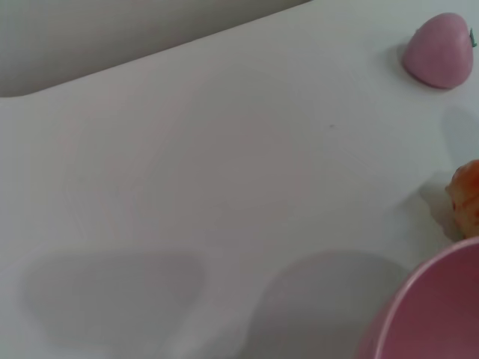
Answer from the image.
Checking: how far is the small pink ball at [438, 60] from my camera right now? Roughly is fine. 40cm
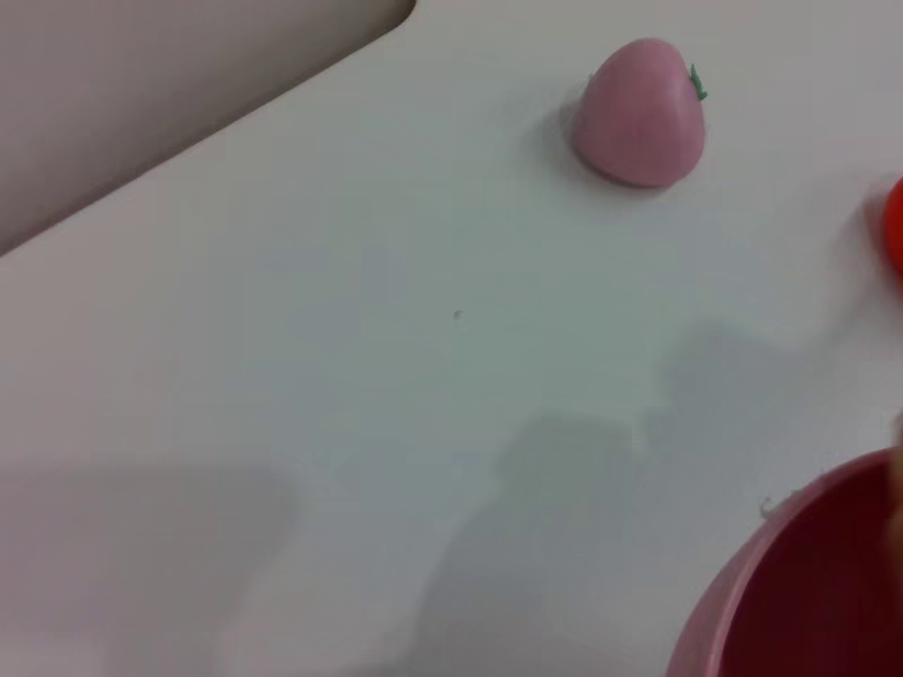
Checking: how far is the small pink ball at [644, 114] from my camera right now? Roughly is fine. 38cm
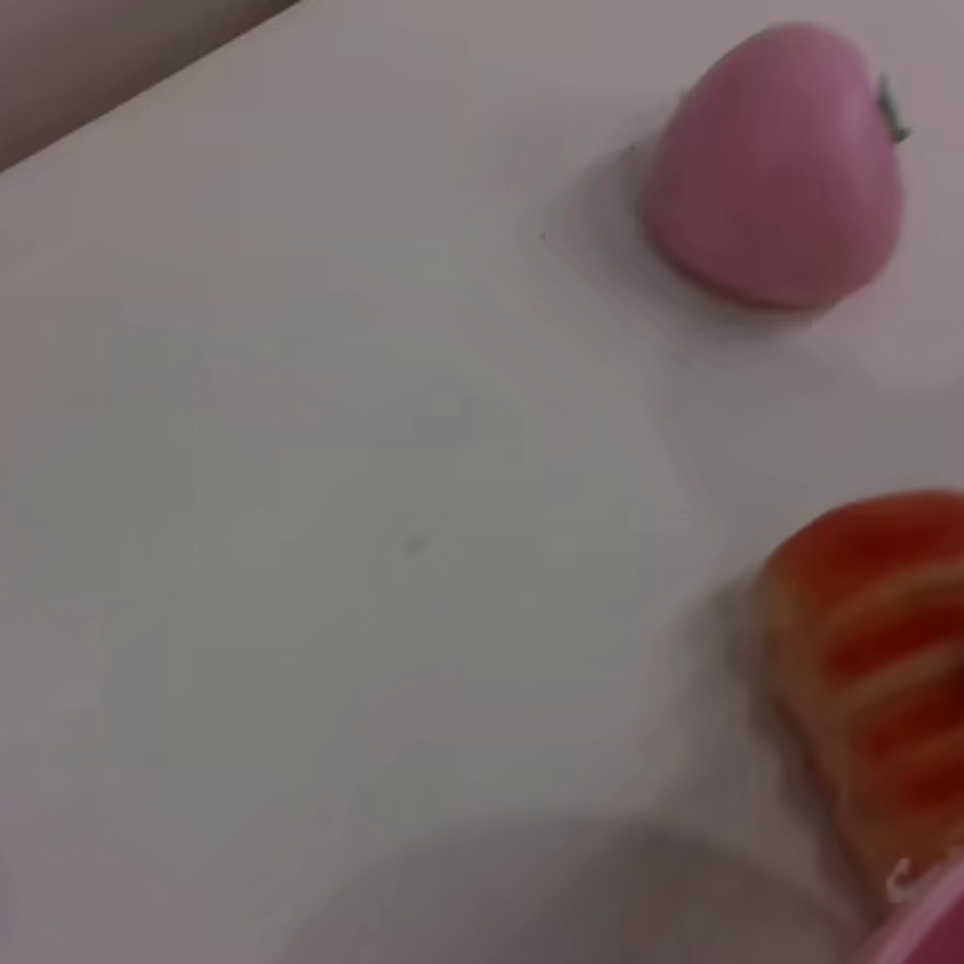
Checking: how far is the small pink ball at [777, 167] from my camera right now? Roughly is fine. 39cm
